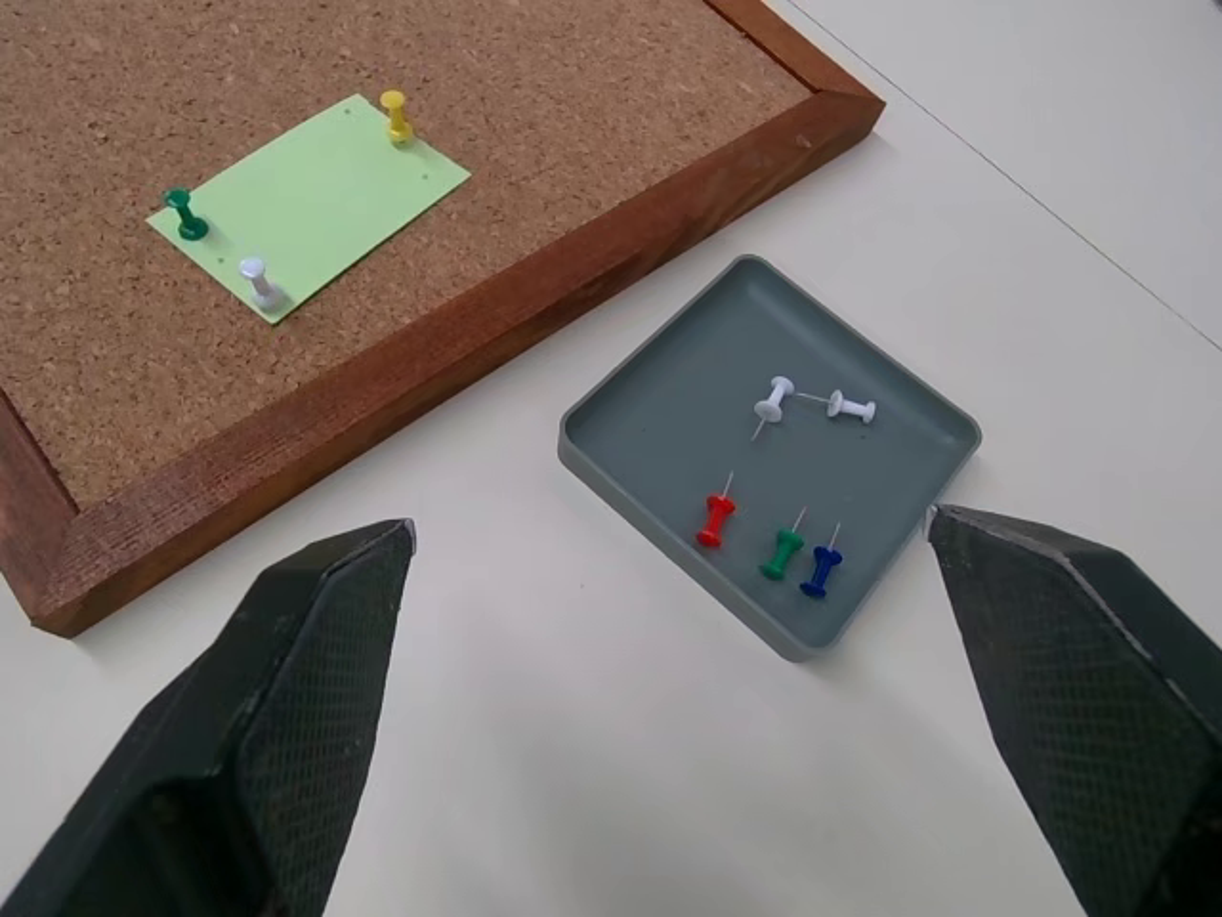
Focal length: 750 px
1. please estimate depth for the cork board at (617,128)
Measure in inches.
approx. 9.7 inches
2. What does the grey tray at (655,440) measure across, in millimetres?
approx. 91 millimetres
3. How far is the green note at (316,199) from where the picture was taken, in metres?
approx. 0.217 metres
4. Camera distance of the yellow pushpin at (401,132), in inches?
approx. 8.9 inches
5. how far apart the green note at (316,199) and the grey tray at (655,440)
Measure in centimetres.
approx. 12.1 centimetres
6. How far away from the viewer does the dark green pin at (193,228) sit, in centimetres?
approx. 20.5 centimetres
